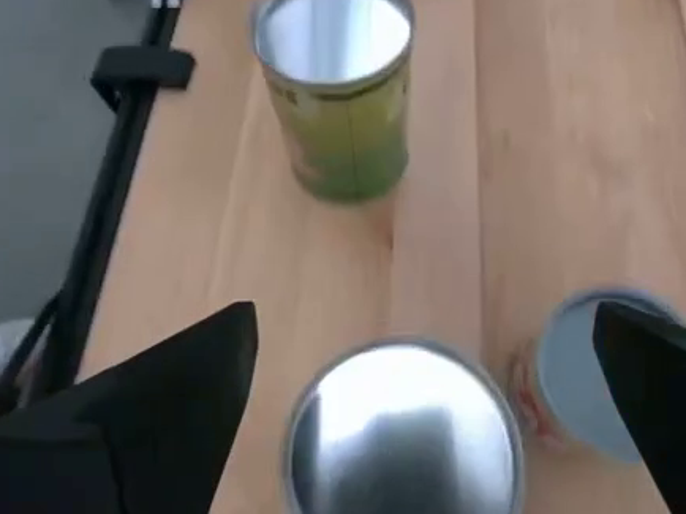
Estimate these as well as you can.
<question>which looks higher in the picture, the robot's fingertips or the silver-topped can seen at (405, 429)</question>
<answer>the robot's fingertips</answer>
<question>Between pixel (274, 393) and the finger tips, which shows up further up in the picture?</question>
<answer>the finger tips</answer>
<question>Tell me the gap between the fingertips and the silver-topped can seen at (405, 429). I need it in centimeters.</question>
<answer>~5.3 centimeters</answer>
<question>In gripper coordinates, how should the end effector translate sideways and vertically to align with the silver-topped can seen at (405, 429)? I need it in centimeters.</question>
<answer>left 0.5 centimeters, down 4.8 centimeters</answer>
